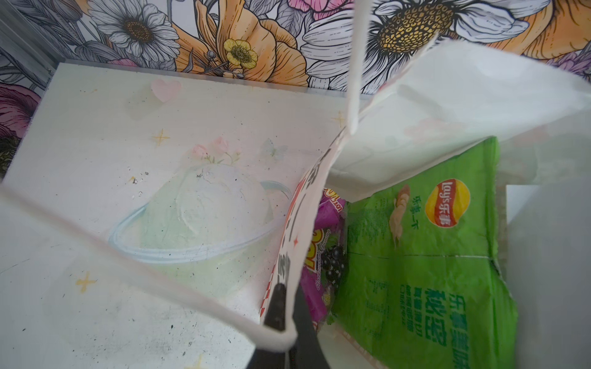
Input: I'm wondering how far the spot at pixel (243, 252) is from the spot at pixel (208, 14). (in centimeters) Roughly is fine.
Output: Best guess: 34 cm.
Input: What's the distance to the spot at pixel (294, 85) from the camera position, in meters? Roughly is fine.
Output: Its depth is about 0.44 m.
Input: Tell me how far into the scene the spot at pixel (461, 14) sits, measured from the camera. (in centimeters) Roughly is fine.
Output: I'd estimate 31 cm.
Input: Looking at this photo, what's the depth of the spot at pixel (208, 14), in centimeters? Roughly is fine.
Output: Close to 32 cm.
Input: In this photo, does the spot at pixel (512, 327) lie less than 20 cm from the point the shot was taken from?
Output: yes
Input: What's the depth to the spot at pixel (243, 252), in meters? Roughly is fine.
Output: It's roughly 0.32 m from the lens.
